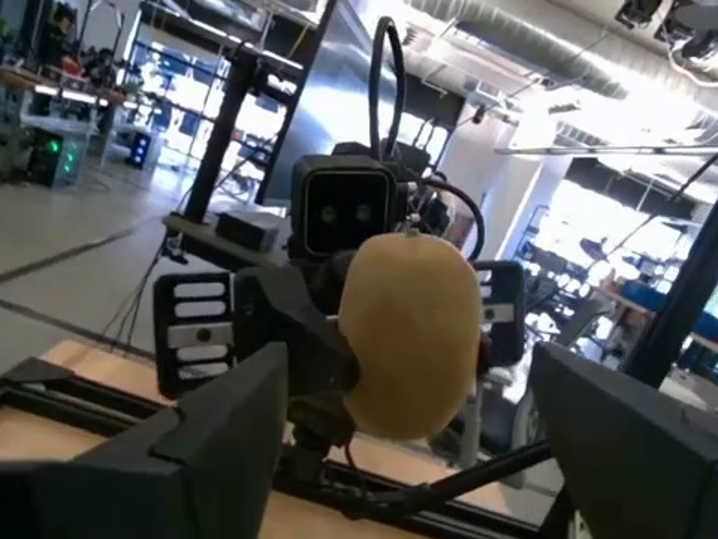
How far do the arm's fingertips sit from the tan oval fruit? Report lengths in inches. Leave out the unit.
1.6
